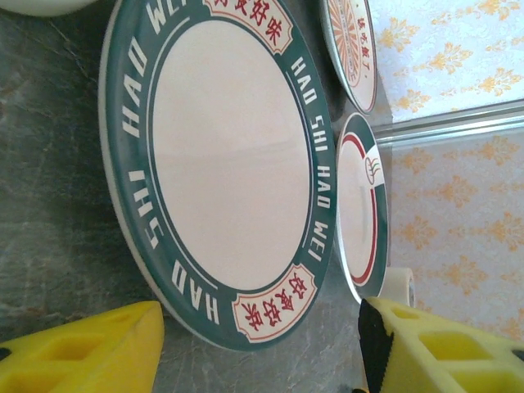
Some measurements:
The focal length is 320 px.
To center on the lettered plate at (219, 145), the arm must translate left.
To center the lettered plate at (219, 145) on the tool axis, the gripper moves 2 cm left and 3 cm up.
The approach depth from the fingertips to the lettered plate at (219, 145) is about 7 cm.
